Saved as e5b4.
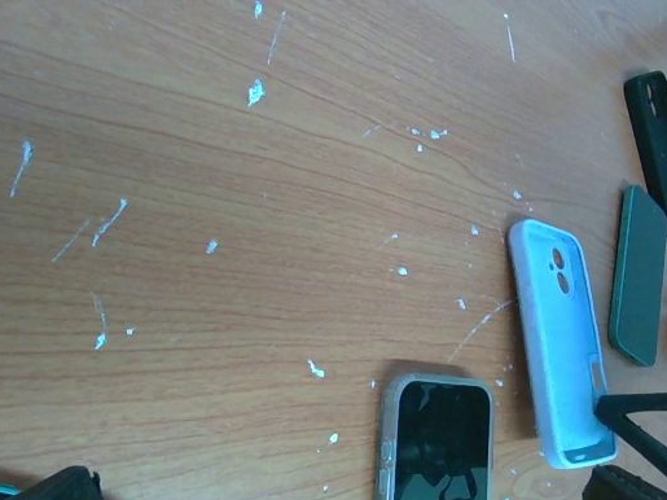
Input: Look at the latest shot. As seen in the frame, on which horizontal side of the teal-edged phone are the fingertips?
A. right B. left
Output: B. left
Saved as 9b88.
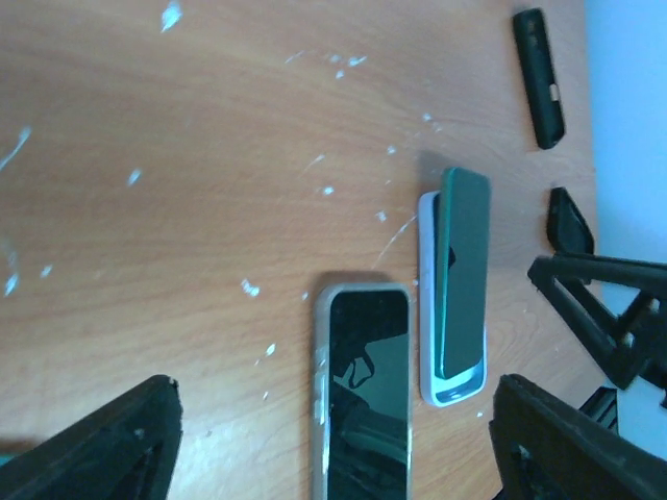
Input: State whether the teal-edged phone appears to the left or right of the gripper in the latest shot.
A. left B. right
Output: B. right
